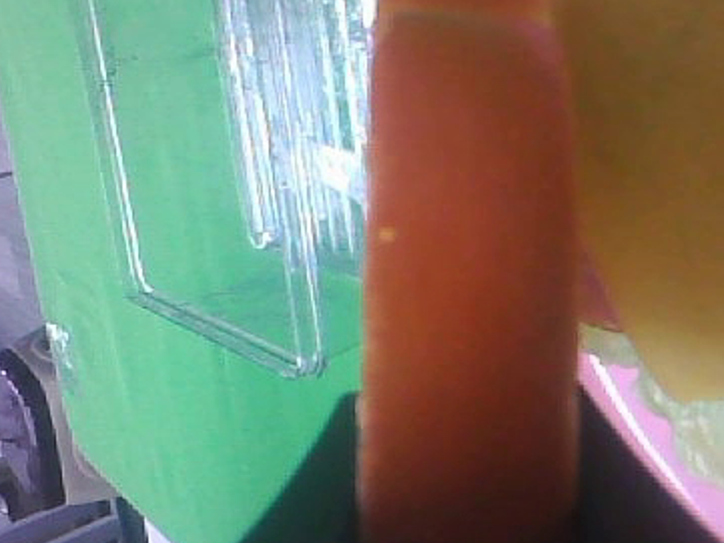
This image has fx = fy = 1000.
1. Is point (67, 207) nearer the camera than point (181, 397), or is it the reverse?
point (181, 397)
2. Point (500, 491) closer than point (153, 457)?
Yep.
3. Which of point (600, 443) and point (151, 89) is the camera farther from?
point (151, 89)
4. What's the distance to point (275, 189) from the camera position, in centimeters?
36.9
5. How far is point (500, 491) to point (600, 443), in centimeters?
2.4
